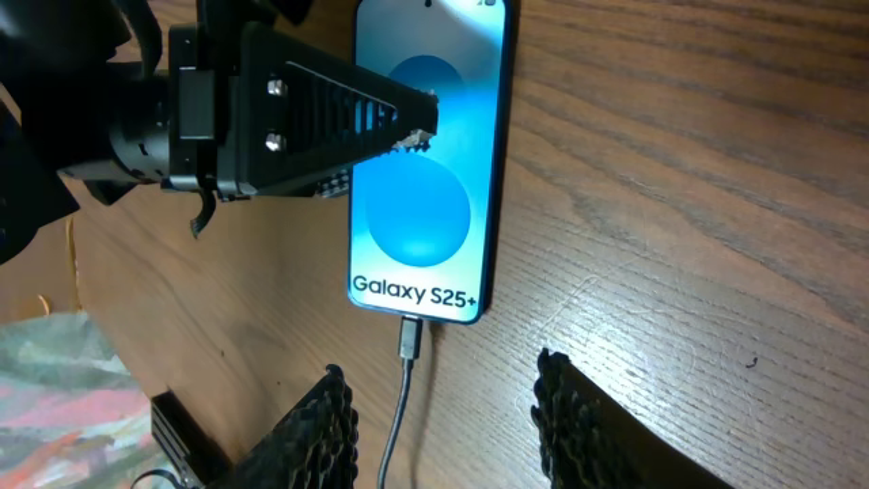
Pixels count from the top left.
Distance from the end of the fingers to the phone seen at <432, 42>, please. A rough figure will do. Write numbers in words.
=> eighteen centimetres
